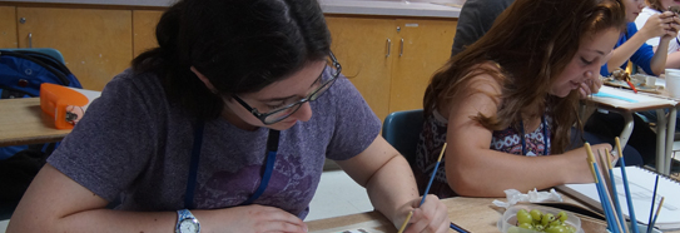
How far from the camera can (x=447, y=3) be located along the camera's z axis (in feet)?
15.0

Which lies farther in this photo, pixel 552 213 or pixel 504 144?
pixel 504 144

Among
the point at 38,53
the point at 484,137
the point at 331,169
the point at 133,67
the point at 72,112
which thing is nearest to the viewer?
the point at 133,67

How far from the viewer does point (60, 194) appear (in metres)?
0.93

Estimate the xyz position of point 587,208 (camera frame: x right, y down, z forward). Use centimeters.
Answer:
(48, 18, 123)

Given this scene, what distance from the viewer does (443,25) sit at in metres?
3.95

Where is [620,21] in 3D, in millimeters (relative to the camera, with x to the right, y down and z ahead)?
(630, -213, 1452)

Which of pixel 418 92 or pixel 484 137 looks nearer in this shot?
pixel 484 137

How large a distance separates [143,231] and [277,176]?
10.5 inches

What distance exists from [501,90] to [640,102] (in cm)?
130

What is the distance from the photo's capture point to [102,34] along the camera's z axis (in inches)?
124

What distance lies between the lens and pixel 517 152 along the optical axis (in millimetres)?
1516

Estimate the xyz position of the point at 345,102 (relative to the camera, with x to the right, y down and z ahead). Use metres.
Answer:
(0.01, -0.03, 1.24)

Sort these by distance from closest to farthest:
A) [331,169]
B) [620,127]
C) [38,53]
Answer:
[38,53] < [620,127] < [331,169]

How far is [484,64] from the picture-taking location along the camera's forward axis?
155 cm

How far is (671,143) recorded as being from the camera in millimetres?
2810

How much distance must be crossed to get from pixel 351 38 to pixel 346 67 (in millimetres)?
158

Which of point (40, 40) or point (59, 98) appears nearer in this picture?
point (59, 98)

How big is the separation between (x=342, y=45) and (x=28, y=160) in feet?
6.55

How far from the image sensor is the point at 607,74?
125 inches

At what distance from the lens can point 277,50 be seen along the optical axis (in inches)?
35.3

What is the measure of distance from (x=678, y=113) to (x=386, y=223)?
9.45 ft

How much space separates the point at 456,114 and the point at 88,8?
2.21m
